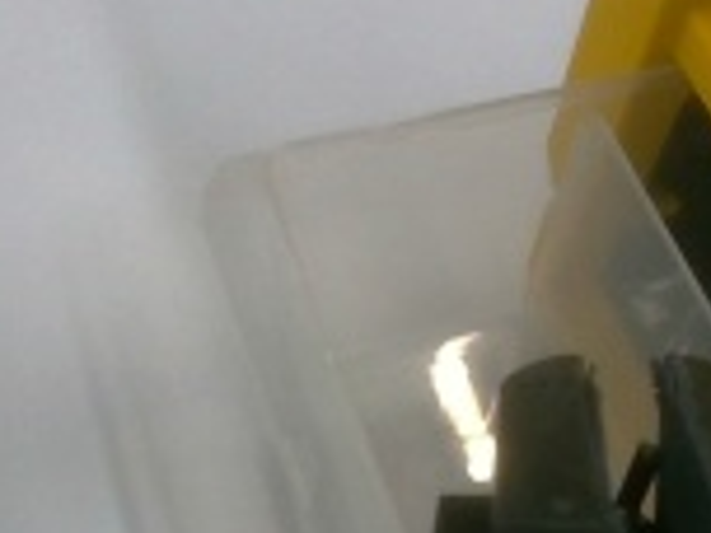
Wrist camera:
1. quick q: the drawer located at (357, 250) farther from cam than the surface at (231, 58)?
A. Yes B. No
B
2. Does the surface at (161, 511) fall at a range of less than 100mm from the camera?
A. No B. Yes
A
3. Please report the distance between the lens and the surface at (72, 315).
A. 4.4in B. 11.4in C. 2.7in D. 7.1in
B
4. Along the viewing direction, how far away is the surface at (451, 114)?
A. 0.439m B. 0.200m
B
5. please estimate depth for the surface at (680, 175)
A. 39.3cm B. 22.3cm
B
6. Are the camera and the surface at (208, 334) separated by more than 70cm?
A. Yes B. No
B
